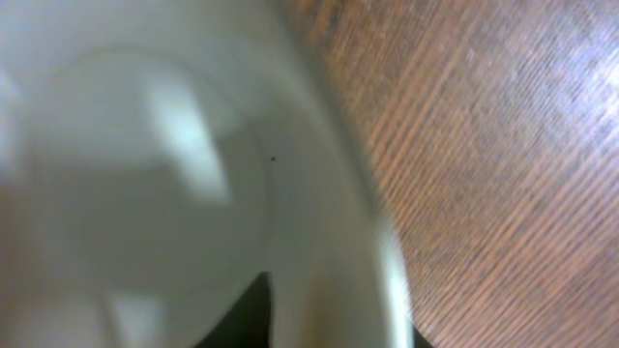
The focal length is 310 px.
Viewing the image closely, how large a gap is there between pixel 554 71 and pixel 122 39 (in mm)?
122

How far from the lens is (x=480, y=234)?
0.10 meters

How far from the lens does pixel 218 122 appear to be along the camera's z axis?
0.10m

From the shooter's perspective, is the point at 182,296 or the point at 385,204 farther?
the point at 182,296

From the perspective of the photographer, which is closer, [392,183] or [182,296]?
[392,183]

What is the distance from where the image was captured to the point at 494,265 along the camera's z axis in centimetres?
10.3

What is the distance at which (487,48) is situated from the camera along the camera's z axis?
8.2cm

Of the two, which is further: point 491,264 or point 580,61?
point 491,264

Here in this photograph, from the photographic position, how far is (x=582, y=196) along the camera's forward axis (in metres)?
0.09

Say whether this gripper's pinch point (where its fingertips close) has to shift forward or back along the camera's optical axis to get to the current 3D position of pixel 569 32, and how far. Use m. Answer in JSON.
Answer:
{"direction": "back", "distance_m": 0.017}

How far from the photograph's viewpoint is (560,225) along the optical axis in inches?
3.72

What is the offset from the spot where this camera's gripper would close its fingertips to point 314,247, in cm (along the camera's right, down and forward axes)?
(0.3, -0.9, 1.2)

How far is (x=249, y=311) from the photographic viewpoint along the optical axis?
0.07 m

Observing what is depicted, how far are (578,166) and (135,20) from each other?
5.31 inches

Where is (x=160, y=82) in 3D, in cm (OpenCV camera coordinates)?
(-4.6, -2.8, 9.7)

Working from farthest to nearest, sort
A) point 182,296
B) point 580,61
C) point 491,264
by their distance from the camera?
point 182,296, point 491,264, point 580,61

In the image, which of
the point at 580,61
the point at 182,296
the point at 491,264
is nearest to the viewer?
the point at 580,61

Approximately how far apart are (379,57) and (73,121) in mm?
102

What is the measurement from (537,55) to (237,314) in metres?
0.10

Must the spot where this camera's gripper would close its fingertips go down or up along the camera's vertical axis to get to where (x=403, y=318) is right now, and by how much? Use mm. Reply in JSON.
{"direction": "down", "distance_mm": 19}

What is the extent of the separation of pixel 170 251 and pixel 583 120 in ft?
0.45

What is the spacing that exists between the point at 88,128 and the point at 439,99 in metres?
0.11

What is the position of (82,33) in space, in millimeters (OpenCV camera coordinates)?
(-69, -43, 95)

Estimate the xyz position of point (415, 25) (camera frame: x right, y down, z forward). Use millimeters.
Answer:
(29, -39, 84)

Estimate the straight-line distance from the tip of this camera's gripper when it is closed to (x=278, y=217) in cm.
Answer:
2.5

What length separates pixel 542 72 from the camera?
8.2cm

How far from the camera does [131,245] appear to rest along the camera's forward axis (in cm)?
12.0
